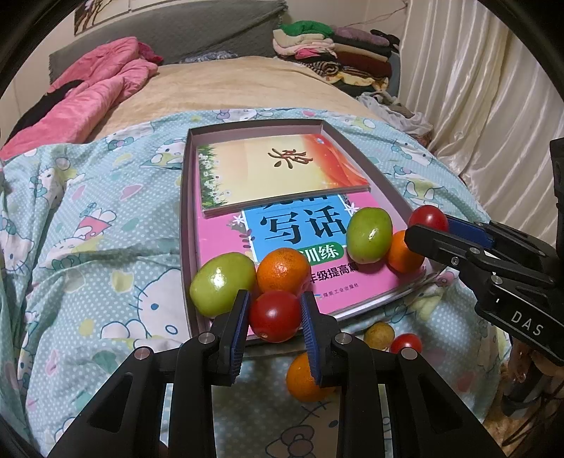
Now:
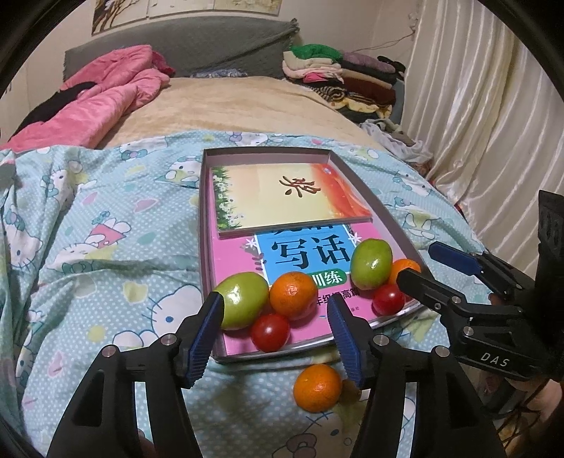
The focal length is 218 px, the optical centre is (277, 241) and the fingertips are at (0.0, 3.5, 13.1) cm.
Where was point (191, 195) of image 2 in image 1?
[177, 176]
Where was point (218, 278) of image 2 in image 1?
[203, 261]
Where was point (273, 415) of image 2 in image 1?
[265, 406]
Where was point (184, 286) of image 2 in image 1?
[168, 270]
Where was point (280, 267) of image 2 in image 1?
[270, 243]
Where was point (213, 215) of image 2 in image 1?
[198, 194]
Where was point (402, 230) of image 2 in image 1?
[403, 199]
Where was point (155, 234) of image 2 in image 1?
[138, 219]
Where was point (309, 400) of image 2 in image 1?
[302, 390]
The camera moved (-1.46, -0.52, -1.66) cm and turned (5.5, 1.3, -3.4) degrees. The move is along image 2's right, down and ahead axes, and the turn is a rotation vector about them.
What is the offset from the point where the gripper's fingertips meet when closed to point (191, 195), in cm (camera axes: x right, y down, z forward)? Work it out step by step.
Same point in image 1: (177, 176)
Lens distortion: too large to triangulate
Depth by eye ~ 26.7 cm
Right of the camera ~ -11.4 cm
Down from the camera ~ -6.1 cm
Offset = (right, down, depth) - fingertips = (-11.4, -6.1, 26.7) - (0.0, 3.5, 13.1) = (-11.4, -9.6, 13.6) cm
Between the fingers? no
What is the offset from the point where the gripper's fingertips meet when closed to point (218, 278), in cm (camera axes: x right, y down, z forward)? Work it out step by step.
Same point in image 1: (203, 261)
Lens distortion: small
Without the rotation = (203, 261) rotated by (-5.5, -1.3, 3.4) degrees = (195, 278)
Parallax in x = 195 - 218 = -23 px
Pixels from centre = 195 - 277 = -82 px
Depth = (focal length * move right - pixels from centre * move ahead) / parallax = (218 * (-1.46) - (-82) * (-1.66)) / (-23) = (-318.28 - 136.12) / (-23) = -454.4 / (-23) = 19.8 cm
Right of the camera ~ -5.5 cm
Down from the camera ~ 3.5 cm
Offset = (right, down, depth) - fingertips = (-5.5, 3.5, 19.8) - (0.0, 3.5, 13.1) = (-5.5, 0.0, 6.7) cm
Between the fingers? no
